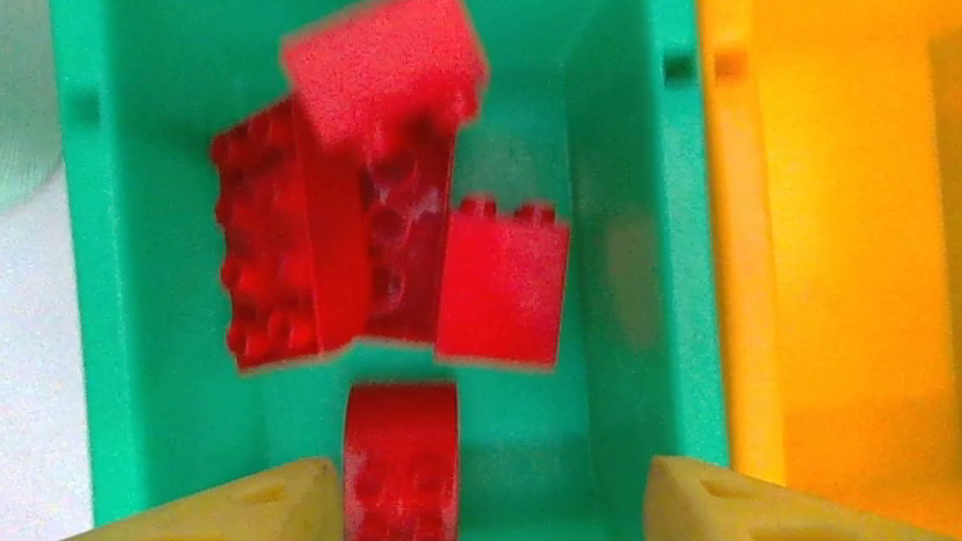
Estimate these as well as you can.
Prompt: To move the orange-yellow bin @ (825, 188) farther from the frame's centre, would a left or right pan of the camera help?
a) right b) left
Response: b

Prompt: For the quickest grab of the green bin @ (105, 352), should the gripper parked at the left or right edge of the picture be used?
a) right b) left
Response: b

